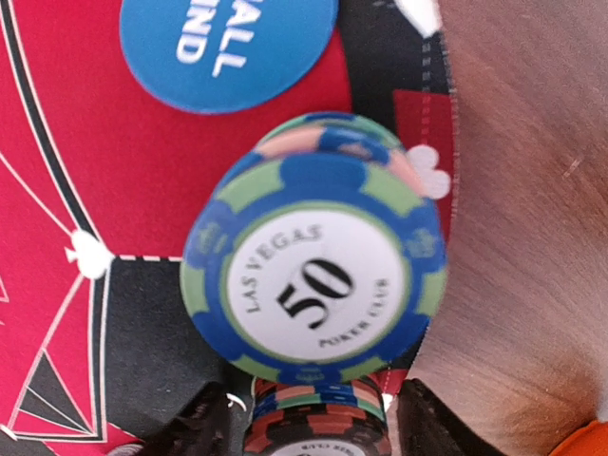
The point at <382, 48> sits 6.4 cm from the camera.
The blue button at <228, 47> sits 6.0 cm from the camera.
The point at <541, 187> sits 8.0 cm from the camera.
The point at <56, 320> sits 8.7 cm from the camera.
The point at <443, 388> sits 10.6 cm from the camera.
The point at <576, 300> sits 9.7 cm from the camera.
